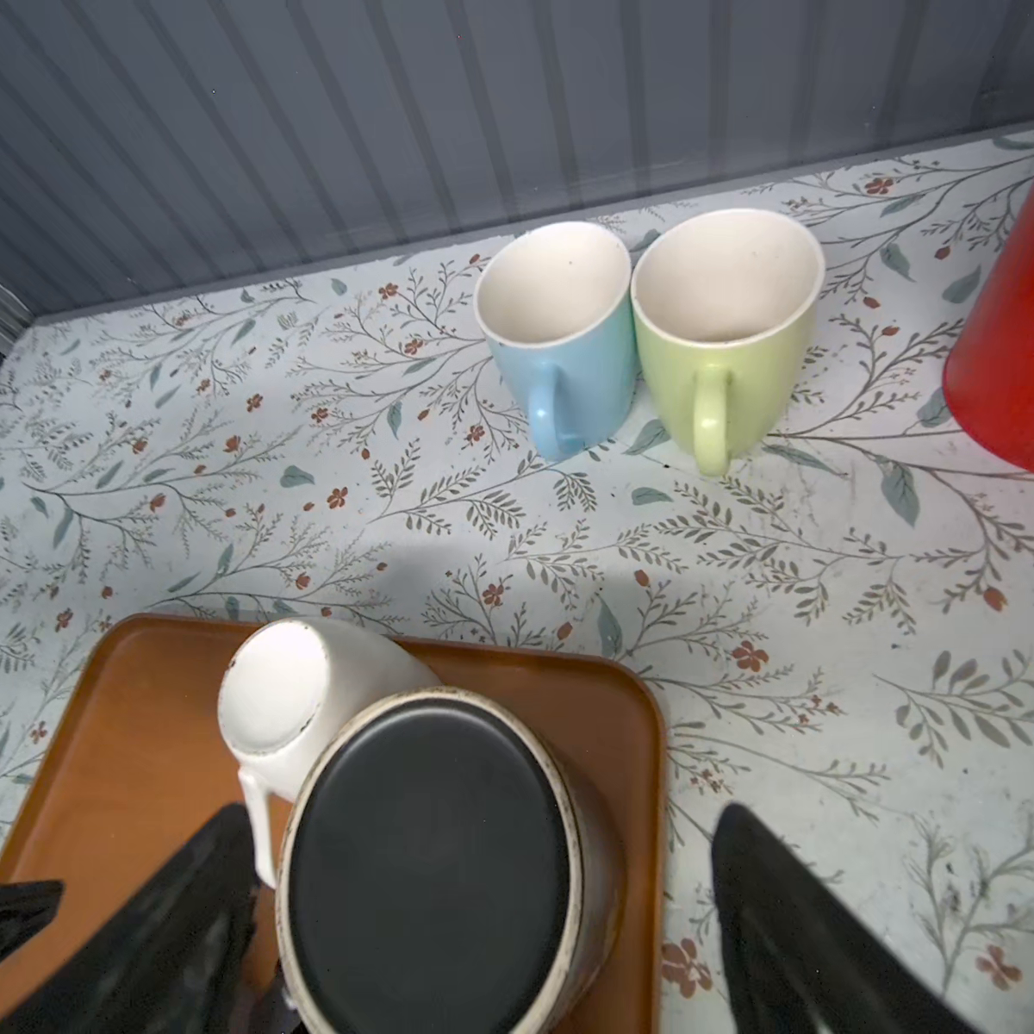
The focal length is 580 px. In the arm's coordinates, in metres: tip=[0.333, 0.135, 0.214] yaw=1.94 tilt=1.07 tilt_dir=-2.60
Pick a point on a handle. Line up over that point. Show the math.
Handle: pixel (712, 378)
Spot straight below the gripper: (573, 865)
Gap right in the image ≈ 0.075 m
Gap up in the image ≈ 0.171 m
Image right, in the arm's axes = (cos(yaw), sin(yaw)) = (cos(1.94), sin(1.94)) = (-0.361, 0.933)
Image up, in the arm's axes = (-sin(yaw), cos(yaw)) = (-0.933, -0.361)
Move = gap right · image right + gap up · image up = 0.075 · (-0.361, 0.933) + 0.171 · (-0.933, -0.361) = (-0.187, 0.008) m
New position = tip + move = (0.333, 0.135) + (-0.187, 0.008) = (0.146, 0.143) m
Distance to move = √((-0.187)² + 0.008²) = 0.187 m
Already lined up (within 0.02 m)? 0.187 ≥ 0.02, so no
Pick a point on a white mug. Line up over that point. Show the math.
White mug: pixel (309, 669)
Spot straight below the gripper: (573, 865)
Gap right in the image ≈ -0.102 m
Gap up in the image ≈ 0.067 m
Image right, in the arm's axes = (cos(yaw), sin(yaw)) = (cos(1.94), sin(1.94)) = (-0.361, 0.933)
Image up, in the arm's axes = (-sin(yaw), cos(yaw)) = (-0.933, -0.361)
Move = gap right · image right + gap up · image up = -0.102 · (-0.361, 0.933) + 0.067 · (-0.933, -0.361) = (-0.026, -0.119) m
New position = tip + move = (0.333, 0.135) + (-0.026, -0.119) = (0.307, 0.016) m
Distance to move = √((-0.026)² + (-0.119)²) = 0.122 m
Already lined up (within 0.02 m)? 0.122 ≥ 0.02, so no
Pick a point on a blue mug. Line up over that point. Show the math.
Blue mug: pixel (551, 299)
Spot straight below the gripper: (573, 865)
Gap right in the image ≈ 0.007 m, ignoring height (the point only appears left of the landing spot because of the viewpoint)
Gap up in the image ≈ 0.267 m
Image right, in the arm's axes = (cos(yaw), sin(yaw)) = (cos(1.94), sin(1.94)) = (-0.361, 0.933)
Image up, in the arm's axes = (-sin(yaw), cos(yaw)) = (-0.933, -0.361)
Move = gap right · image right + gap up · image up = 0.007 · (-0.361, 0.933) + 0.267 · (-0.933, -0.361) = (-0.252, -0.090) m
New position = tip + move = (0.333, 0.135) + (-0.252, -0.090) = (0.081, 0.045) m
Distance to move = √((-0.252)² + (-0.090)²) = 0.268 m
Already lined up (within 0.02 m)? 0.268 ≥ 0.02, so no
